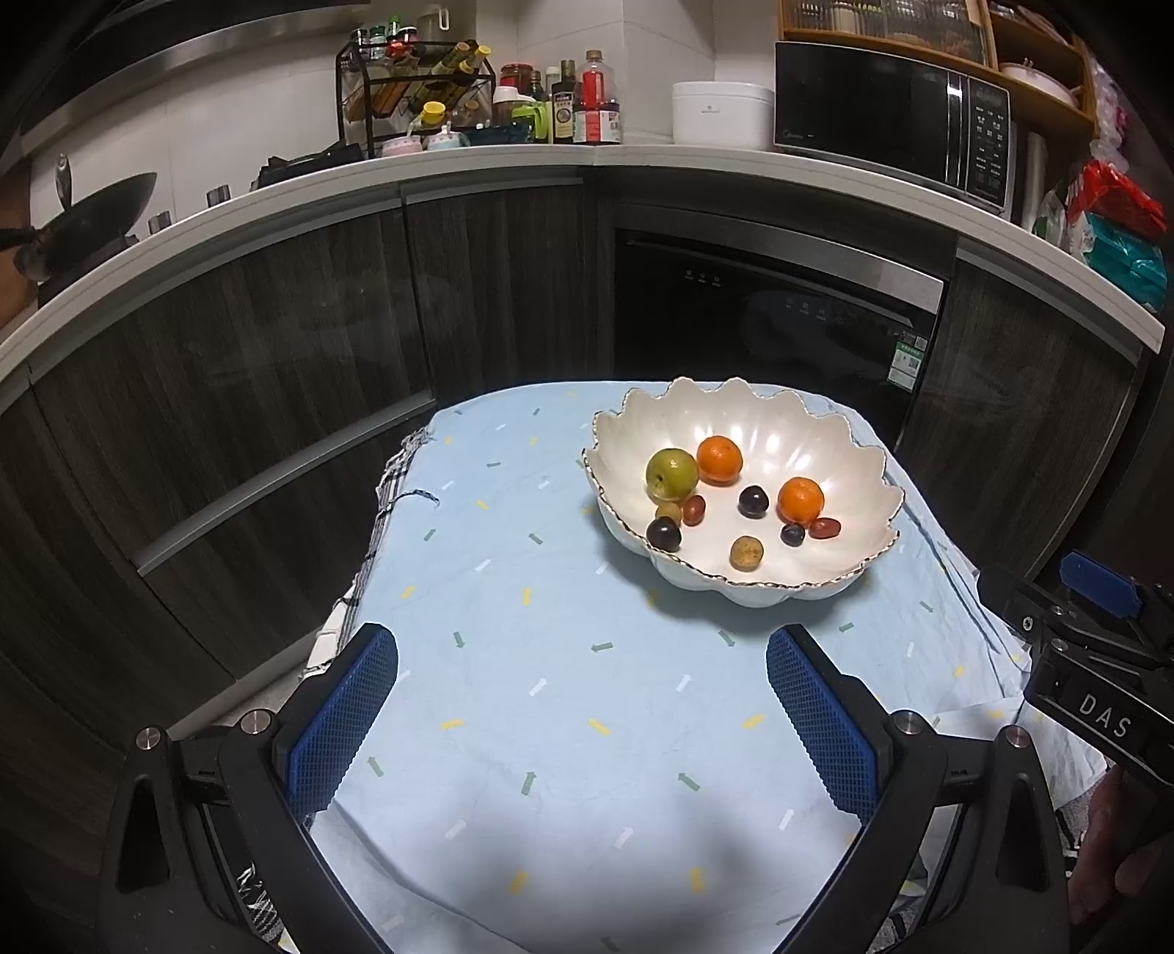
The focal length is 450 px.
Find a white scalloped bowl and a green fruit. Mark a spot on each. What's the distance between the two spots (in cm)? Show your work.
White scalloped bowl: pixel (784, 442), depth ≈ 43.8 cm
Green fruit: pixel (670, 475), depth ≈ 38.1 cm
Gap across the image ≈ 14.4 cm
Depth gap = 43.8 - 38.1 = 5.7 cm
Total distance = √(gap across the image² + depth gap²) = √(14.4² + 5.7²) = 15.5 cm
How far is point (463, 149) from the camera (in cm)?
48.9
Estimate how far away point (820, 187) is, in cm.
42.7
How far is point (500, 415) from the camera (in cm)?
53.6
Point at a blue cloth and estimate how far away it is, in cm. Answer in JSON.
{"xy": [580, 766], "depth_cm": 23.5}
